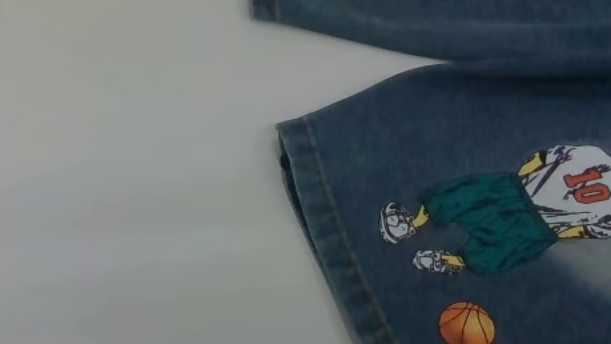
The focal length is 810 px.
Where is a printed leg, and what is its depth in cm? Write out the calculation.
Location: (435, 262)
Opposite edges: (414, 259), (465, 264)
Apparent span = √((465 − 414)² + (264 − 259)²) = 51 px
True span ≈ 2.5 cm
Distance from the camera = focal length × true span ÷ apparent span = 810 × 2.5 ÷ 51 = 39.7 cm
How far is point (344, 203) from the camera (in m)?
0.435
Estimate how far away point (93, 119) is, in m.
0.484
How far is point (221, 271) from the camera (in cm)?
44.3
